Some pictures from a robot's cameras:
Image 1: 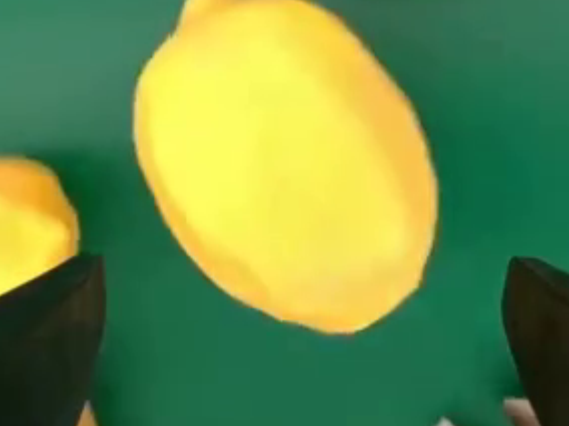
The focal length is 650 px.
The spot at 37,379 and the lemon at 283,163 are 70 millimeters apart.
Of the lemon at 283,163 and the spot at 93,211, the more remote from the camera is the spot at 93,211.
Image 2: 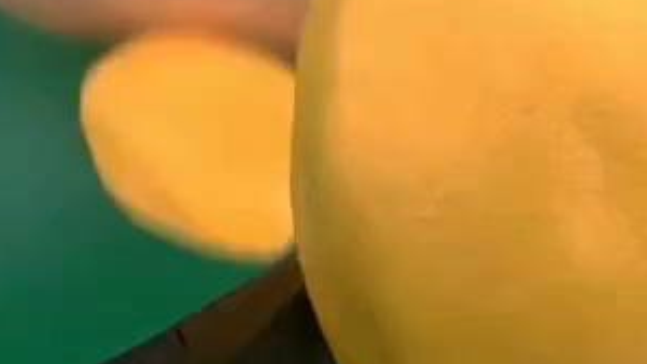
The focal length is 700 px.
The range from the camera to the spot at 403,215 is 74 millimeters.
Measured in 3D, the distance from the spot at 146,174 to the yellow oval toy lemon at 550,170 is 120 millimeters.
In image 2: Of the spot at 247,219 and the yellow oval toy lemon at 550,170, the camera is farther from the spot at 247,219.
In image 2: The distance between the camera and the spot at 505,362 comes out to 74 millimeters.
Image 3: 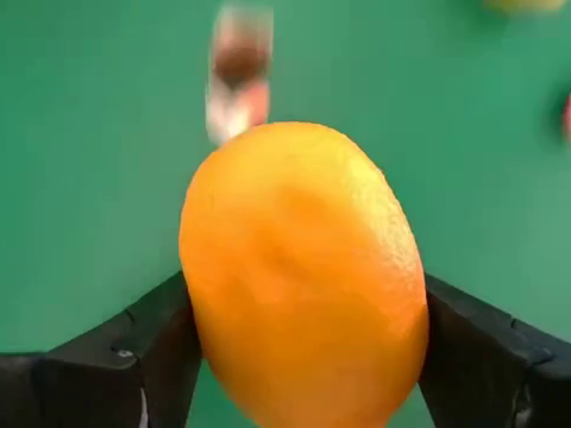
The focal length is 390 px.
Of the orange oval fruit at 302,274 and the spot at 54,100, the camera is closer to the orange oval fruit at 302,274.
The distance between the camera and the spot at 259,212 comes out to 77 millimeters.
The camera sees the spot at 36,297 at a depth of 144 millimeters.
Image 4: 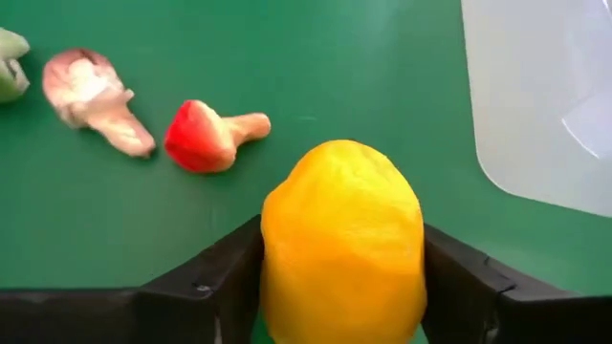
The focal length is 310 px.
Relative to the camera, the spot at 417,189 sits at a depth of 135 millimeters.
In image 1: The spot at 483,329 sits 201 millimeters from the camera.
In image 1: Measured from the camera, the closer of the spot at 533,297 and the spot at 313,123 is the spot at 533,297.
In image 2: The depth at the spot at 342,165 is 76 millimeters.
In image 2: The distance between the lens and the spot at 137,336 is 206 millimeters.
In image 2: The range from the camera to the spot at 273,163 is 173 millimeters.
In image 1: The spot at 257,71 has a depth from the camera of 139 millimeters.
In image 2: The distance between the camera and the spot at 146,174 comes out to 171 millimeters.
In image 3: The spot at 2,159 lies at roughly 149 millimeters from the camera.
